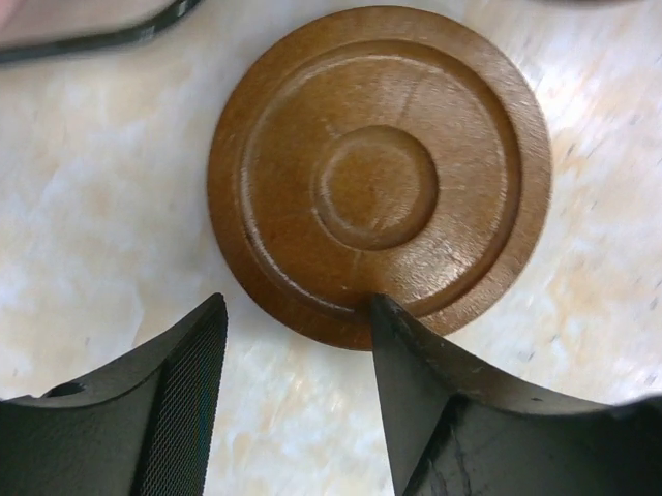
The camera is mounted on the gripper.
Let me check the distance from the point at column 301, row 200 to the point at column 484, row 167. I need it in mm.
About 61 millimetres.
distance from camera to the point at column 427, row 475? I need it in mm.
About 86 millimetres.
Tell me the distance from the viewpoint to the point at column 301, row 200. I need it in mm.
About 150 millimetres.
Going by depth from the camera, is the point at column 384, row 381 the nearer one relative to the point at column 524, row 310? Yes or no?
Yes.
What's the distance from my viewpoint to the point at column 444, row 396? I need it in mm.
About 77 millimetres.
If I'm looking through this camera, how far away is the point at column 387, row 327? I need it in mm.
About 121 millimetres.
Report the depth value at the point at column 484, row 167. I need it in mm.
About 149 millimetres.
